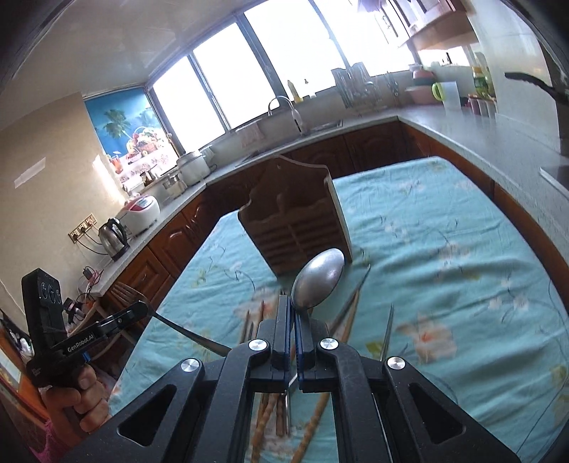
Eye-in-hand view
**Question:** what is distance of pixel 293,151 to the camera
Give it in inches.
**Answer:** About 50.6 in.

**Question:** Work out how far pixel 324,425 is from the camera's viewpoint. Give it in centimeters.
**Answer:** It's 16.3 cm away.

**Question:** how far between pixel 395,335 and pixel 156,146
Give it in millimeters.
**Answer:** roughly 2540 mm

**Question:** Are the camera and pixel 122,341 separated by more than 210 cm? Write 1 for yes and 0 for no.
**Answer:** 0

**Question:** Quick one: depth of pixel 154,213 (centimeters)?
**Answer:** About 124.7 cm.

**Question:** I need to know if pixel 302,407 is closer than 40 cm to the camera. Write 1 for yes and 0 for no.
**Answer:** 1

